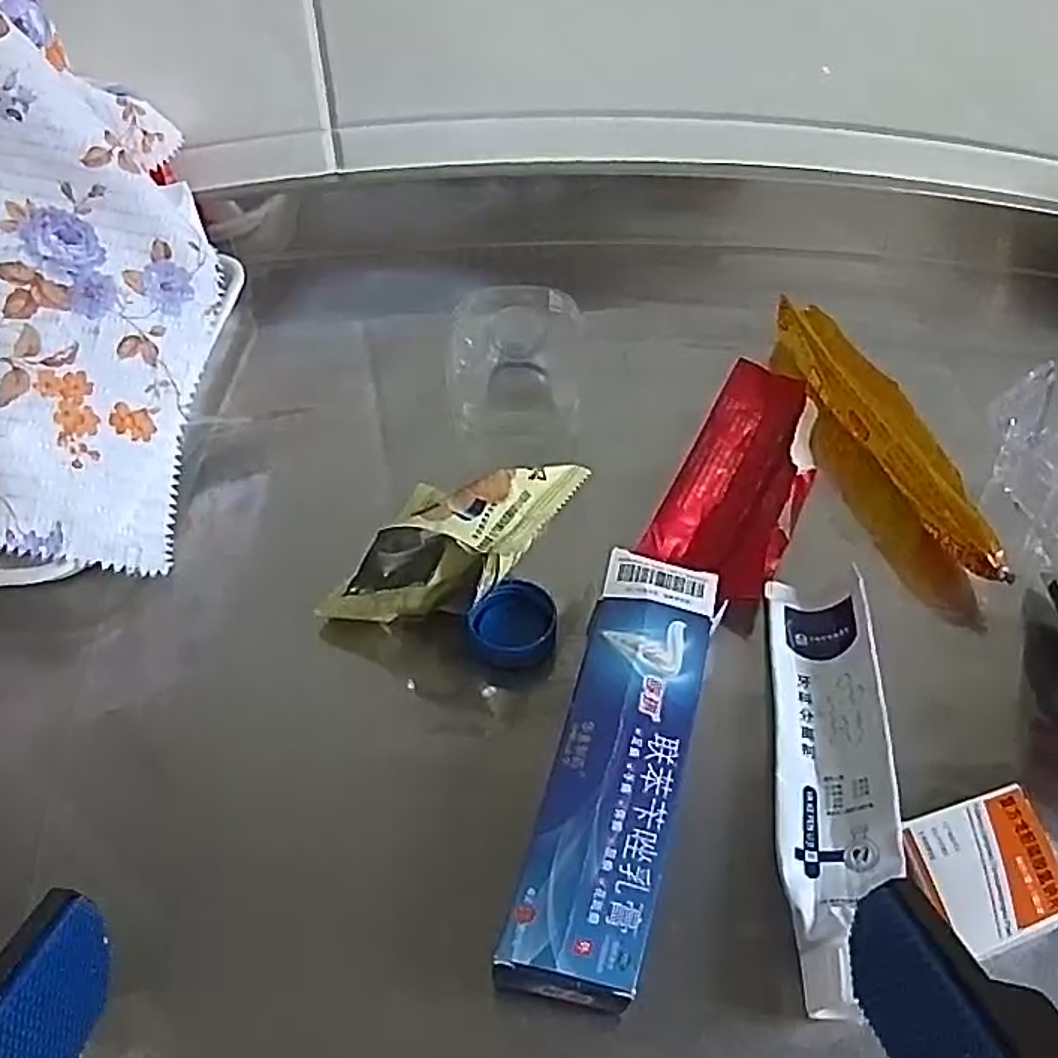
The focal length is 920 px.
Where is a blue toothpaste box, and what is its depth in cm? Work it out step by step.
Pixel: (608, 786)
Opposite edges: (551, 766), (679, 798)
Apparent size = sqrt((679 - 551)^2 + (798 - 766)^2) = 132 px
Physical size: about 3.9 cm
Depth = focal length * physical size / apparent size = 920 * 3.9 / 132 = 27.2 cm
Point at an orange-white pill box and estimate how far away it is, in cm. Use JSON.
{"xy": [997, 871], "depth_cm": 24.5}
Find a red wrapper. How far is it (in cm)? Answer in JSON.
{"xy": [734, 487], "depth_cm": 36.5}
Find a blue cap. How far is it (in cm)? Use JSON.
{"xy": [514, 624], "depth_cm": 33.1}
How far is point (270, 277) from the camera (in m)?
0.51
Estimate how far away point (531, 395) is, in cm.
42.3
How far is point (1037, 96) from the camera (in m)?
0.41
